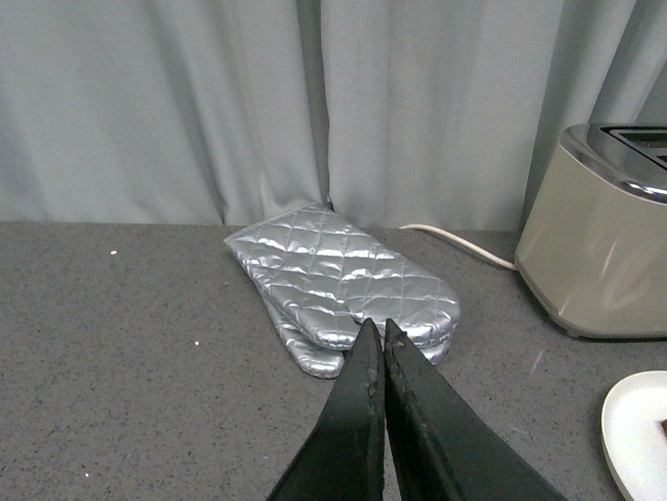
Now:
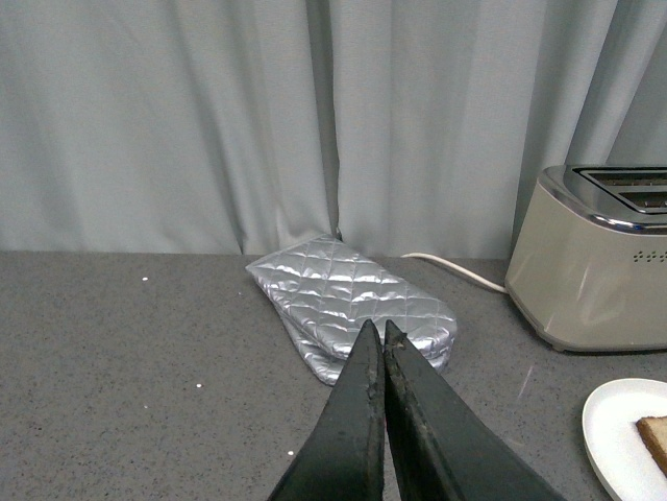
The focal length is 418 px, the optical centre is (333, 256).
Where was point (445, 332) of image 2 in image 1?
[446, 317]
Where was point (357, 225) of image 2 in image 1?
[351, 193]
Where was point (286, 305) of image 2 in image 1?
[266, 284]
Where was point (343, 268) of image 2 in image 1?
[333, 242]
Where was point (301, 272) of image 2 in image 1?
[286, 246]
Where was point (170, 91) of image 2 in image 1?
[130, 34]
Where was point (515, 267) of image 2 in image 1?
[527, 241]
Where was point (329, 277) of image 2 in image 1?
[317, 251]
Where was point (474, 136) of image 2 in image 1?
[485, 89]
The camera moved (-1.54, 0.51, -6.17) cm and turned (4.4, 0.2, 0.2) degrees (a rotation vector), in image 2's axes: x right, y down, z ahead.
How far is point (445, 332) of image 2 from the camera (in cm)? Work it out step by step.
Same point in image 1: (446, 317)
Lens distortion: small
Without the rotation = (446, 317) rotated by (-4.4, -0.2, -0.2) degrees = (446, 350)
Parallax in y = 350 - 332 = 18 px
Pixels from centre = 350 - 256 = 94 px
Depth = (focal length × move down - pixels from centre × move ahead) / parallax = (418 × 0.51 - 94 × (-6.17)) / 18 = (213.18 - (-579.98)) / 18 = 793.16 / 18 = 44.1 cm
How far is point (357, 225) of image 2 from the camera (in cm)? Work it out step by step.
Same point in image 1: (351, 193)
Lens distortion: small
Without the rotation = (351, 193) rotated by (-4.4, -0.2, -0.2) degrees = (349, 225)
Parallax in x = 349 - 357 = -8 px, too small to triangulate
Depth by eye ≈ 62.1 cm
